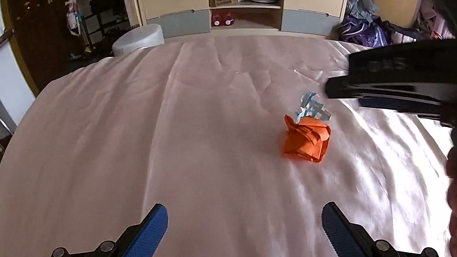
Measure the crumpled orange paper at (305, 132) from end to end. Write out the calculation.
Physical span: about 3.9 cm
Edges: (300, 157), (309, 116)
Span in pixels = sqrt((309 - 300)^2 + (157 - 116)^2) = 42 px
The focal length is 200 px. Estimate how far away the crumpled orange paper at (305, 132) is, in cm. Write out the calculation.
Distance from the camera = focal length * physical span / span in pixels = 200 * 3.9 / 42 = 18.6 cm
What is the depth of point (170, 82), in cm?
25.3
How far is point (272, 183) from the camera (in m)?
0.166
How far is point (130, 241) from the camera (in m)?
0.069
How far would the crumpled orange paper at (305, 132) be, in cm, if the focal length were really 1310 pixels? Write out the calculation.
Distance from the camera = focal length * physical span / span in pixels = 1310 * 3.9 / 42 = 121.6 cm
